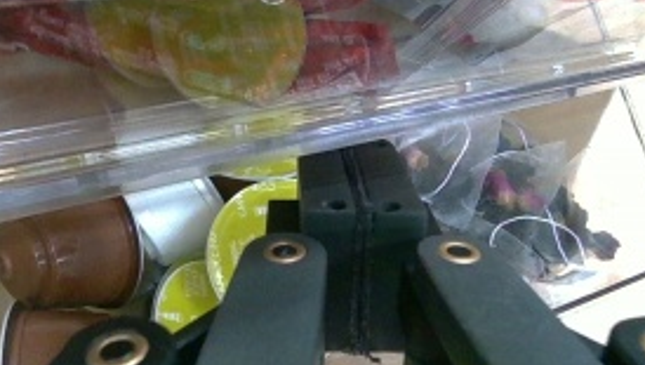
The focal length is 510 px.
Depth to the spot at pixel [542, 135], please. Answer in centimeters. Close to 24.2 centimeters.
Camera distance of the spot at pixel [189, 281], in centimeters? The depth is 16.8 centimeters.
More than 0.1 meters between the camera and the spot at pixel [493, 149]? Yep.
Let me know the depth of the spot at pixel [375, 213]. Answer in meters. Roughly 0.087 meters.
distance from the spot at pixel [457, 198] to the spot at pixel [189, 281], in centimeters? roughly 12.4 centimeters
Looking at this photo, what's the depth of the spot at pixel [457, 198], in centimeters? I'd estimate 23.0 centimeters.
